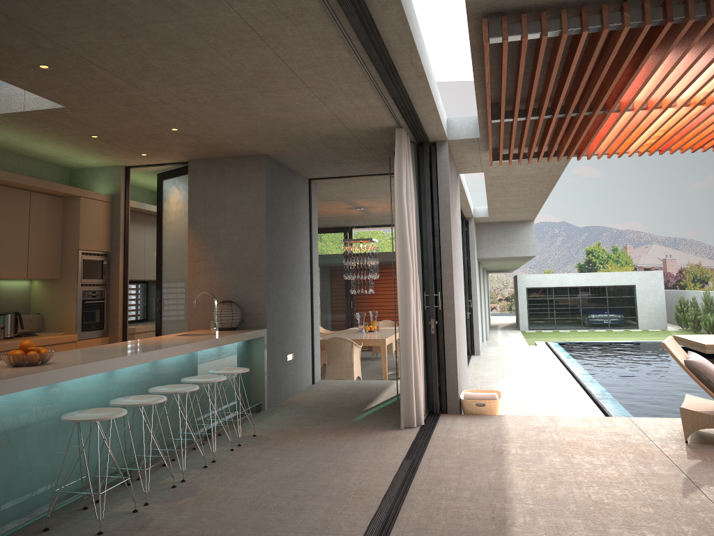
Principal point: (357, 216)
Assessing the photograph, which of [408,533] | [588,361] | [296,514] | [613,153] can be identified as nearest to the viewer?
[408,533]

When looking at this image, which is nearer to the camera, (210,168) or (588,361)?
(210,168)

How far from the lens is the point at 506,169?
8.73 meters

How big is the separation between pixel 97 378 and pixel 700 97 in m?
5.07

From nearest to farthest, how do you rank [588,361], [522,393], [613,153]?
1. [613,153]
2. [522,393]
3. [588,361]

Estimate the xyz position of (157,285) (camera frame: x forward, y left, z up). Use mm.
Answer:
(8136, 2638, -918)

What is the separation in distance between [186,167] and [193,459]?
3951 mm

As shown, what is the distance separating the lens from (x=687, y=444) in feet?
16.8

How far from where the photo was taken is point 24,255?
656 centimetres

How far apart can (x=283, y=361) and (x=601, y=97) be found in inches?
188

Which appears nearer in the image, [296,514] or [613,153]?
[296,514]

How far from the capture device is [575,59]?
3952mm

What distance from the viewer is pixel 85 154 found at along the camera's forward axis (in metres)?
7.12

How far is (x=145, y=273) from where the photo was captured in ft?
28.9

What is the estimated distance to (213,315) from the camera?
6942 millimetres

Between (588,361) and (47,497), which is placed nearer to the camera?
(47,497)

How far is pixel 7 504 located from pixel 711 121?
6204 millimetres

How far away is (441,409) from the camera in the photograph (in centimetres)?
660

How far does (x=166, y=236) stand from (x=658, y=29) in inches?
249

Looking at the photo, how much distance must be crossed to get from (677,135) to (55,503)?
6.29 metres

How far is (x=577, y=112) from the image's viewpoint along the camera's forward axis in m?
5.36

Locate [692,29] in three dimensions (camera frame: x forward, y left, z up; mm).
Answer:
(3693, -2012, 1117)

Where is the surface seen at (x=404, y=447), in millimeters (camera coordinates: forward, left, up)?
(5169, -395, -1940)
